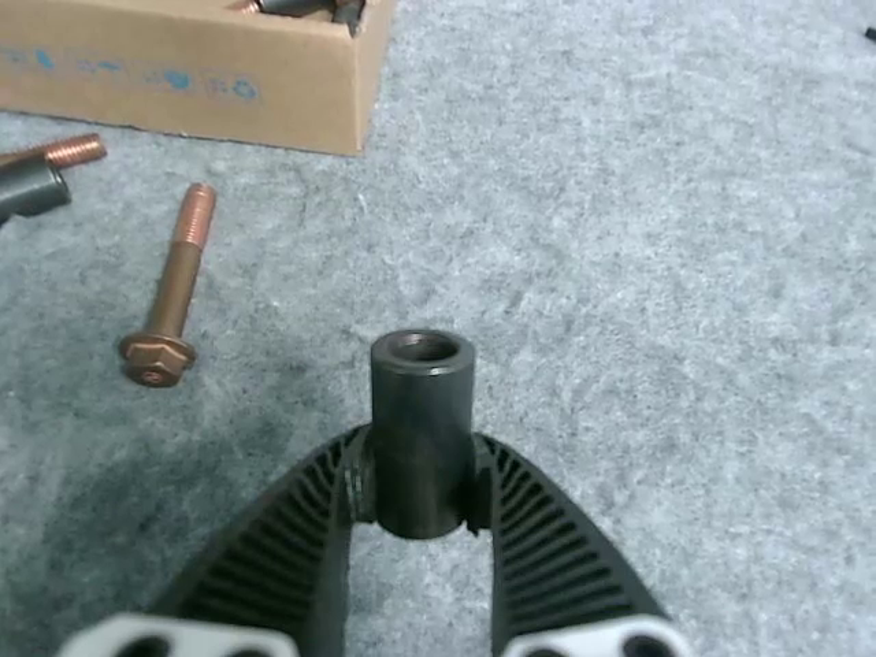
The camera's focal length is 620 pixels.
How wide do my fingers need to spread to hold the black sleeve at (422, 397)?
Roughly 1.8 centimeters

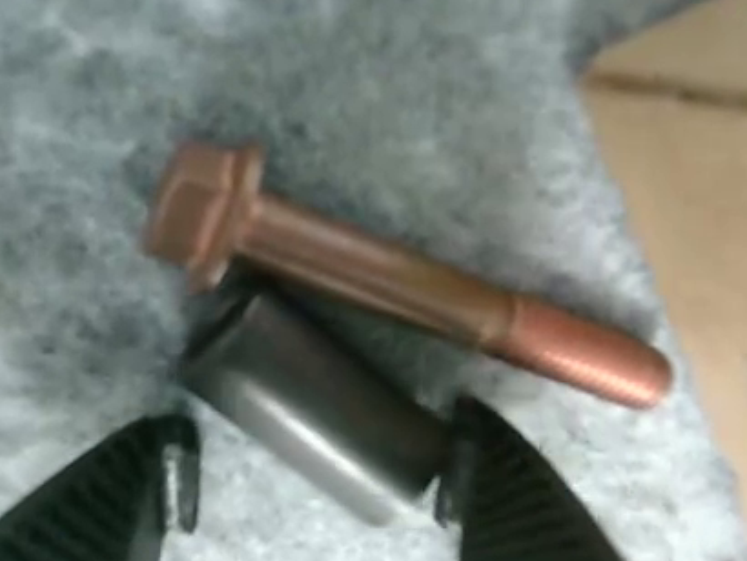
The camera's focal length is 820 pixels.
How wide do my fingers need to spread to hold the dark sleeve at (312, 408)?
Roughly 1.5 centimeters

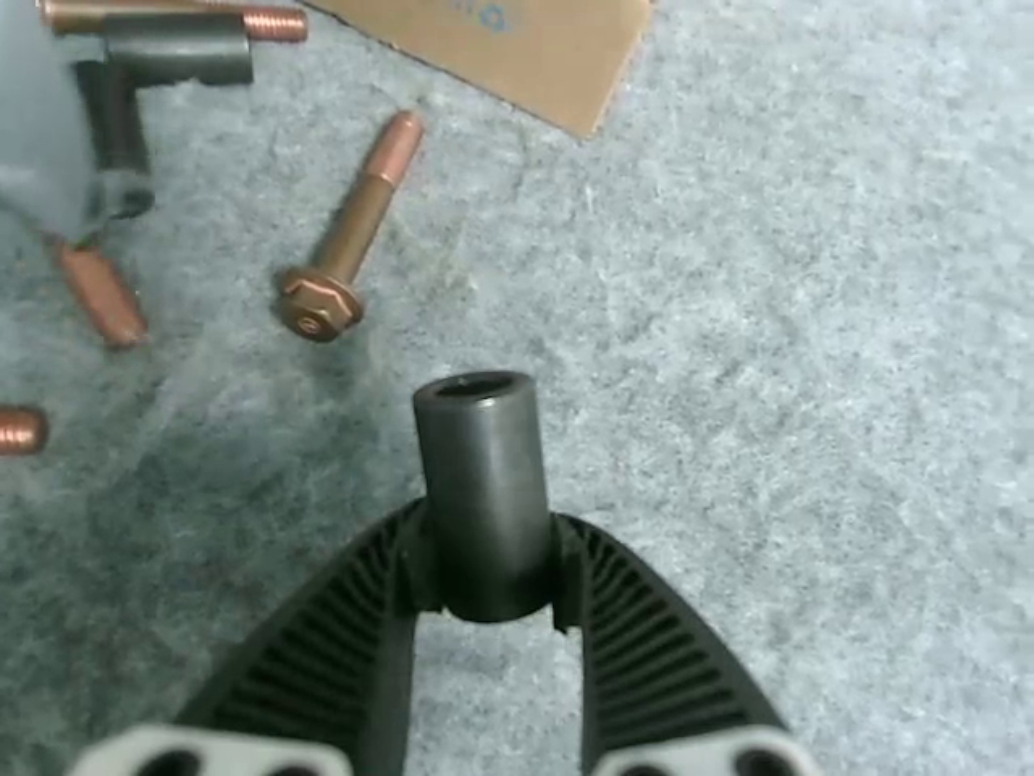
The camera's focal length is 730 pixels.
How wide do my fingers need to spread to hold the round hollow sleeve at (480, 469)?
Roughly 1.9 centimeters

